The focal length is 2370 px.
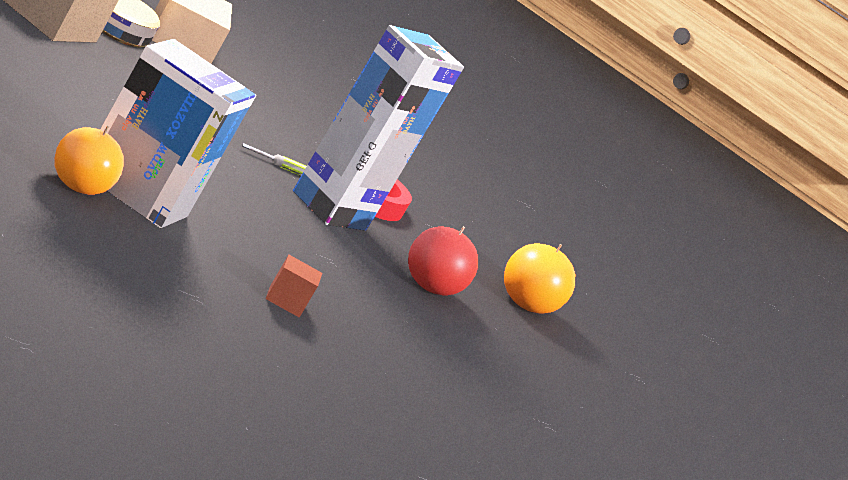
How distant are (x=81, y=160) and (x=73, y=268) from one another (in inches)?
6.39

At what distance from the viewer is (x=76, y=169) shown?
233.5 centimetres

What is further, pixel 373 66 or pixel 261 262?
pixel 373 66

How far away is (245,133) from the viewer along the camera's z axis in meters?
2.779

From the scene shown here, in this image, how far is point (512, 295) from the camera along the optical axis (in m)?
2.743

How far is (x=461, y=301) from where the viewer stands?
267.4 centimetres

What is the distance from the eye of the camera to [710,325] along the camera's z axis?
308.2 centimetres

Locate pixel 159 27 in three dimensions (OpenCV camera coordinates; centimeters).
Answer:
(-32.2, -25.8, 288.3)

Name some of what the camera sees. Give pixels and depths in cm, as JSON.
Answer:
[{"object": "cube", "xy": [294, 286], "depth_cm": 237.9}, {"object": "can", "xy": [132, 23], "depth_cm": 281.2}]

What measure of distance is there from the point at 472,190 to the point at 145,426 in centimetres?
109.8

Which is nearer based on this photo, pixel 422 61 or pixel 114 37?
pixel 422 61

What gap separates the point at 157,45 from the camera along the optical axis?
2384 mm

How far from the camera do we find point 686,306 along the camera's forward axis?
309.8 cm

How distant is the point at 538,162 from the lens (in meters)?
3.312

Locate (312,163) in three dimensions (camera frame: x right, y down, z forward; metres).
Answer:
(-0.126, -0.086, 2.679)

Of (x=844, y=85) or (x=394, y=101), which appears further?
(x=844, y=85)

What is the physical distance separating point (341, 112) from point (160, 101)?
0.332 m

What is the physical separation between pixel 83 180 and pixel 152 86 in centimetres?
11.9
